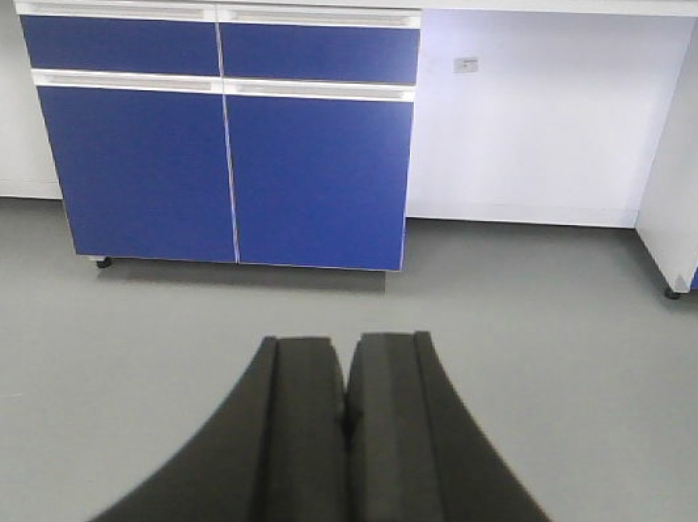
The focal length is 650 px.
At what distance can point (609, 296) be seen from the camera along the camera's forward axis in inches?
62.55

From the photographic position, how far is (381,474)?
84 millimetres

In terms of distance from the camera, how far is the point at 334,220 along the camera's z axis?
1.442 metres

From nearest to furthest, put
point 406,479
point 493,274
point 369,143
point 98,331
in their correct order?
1. point 406,479
2. point 369,143
3. point 98,331
4. point 493,274

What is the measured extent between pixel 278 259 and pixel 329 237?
5.45 inches

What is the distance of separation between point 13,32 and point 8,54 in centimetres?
6.3

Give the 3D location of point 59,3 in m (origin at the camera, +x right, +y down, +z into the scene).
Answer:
(-0.545, -0.486, 1.192)

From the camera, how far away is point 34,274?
159.6 cm

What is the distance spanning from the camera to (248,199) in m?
1.423

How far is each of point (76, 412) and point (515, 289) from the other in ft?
3.320

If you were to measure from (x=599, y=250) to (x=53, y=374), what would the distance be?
1358mm

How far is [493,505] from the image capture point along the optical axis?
0.075 meters

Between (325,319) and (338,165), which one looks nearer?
(338,165)

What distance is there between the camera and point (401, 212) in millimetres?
1425

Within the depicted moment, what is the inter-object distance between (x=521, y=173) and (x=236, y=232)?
0.780 meters

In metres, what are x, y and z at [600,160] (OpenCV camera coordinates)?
(0.657, -0.264, 1.687)

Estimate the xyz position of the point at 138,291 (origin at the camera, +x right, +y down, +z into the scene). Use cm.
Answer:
(-50.3, 7.2, 155.0)

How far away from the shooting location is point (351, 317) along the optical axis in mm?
1493

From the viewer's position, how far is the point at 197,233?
4.857ft

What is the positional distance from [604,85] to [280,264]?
2.962 ft

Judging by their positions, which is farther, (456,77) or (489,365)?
(456,77)

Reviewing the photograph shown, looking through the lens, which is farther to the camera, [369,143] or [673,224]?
[673,224]

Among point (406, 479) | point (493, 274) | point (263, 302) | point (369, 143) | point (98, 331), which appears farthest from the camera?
point (493, 274)
